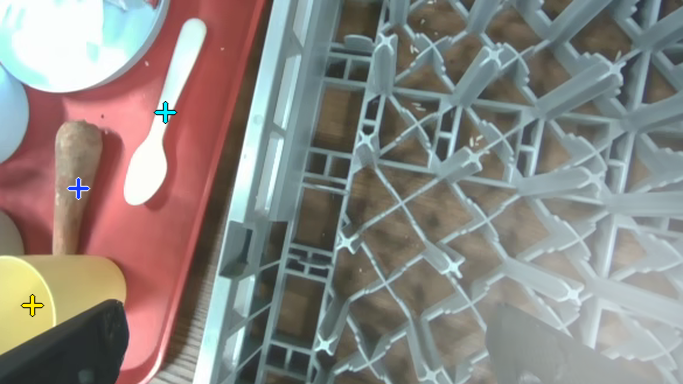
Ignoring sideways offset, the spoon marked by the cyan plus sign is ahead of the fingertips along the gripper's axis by 9.1 inches.
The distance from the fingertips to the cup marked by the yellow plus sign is 10.7 inches.
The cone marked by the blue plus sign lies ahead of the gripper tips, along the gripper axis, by 7.9 inches.
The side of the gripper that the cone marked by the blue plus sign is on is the left.
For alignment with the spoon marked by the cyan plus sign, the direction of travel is left.
